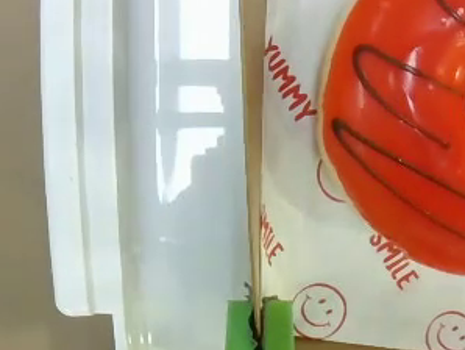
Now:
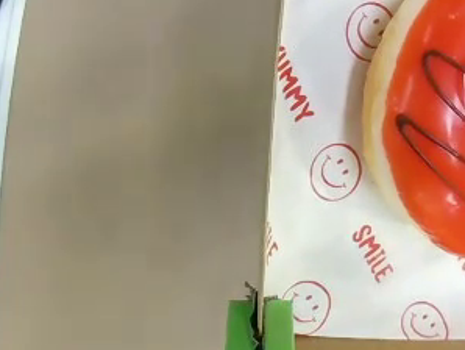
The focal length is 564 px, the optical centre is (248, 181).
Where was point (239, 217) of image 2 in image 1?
out of view
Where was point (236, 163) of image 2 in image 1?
out of view
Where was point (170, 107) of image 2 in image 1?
out of view
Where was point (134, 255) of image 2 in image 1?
out of view
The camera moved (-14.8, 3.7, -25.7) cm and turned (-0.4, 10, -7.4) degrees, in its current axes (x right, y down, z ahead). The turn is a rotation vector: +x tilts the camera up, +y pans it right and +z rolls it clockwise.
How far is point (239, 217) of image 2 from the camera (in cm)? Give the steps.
Match in image 1: out of view, so can't triangulate
Depth by eye ~ 41.8 cm
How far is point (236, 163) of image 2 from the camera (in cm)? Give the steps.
Match in image 1: out of view, so can't triangulate
Depth by eye ~ 40.9 cm
